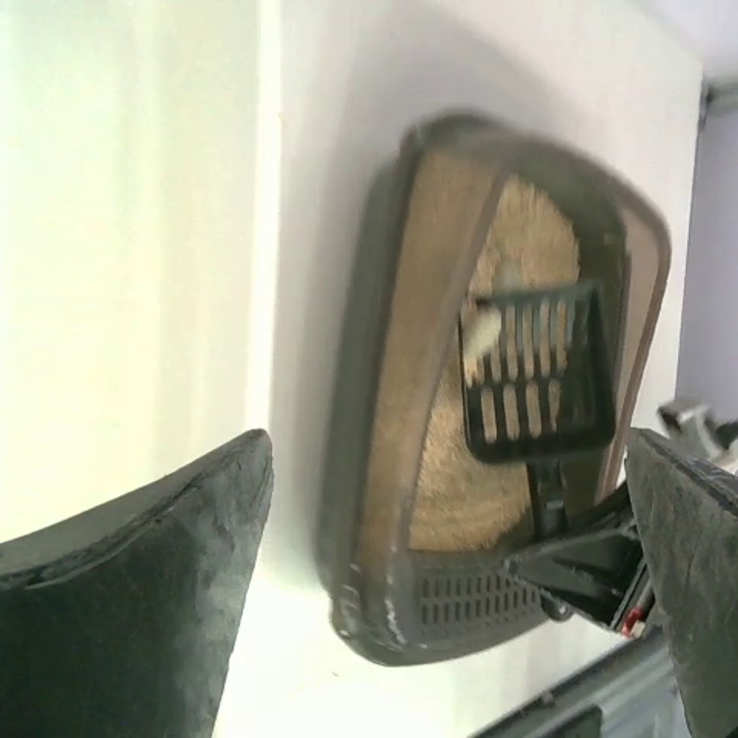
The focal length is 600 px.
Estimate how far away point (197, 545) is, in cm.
10.6
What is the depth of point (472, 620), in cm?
39.7
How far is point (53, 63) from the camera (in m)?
0.266
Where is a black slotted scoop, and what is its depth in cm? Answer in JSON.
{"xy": [538, 391], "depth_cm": 42.4}
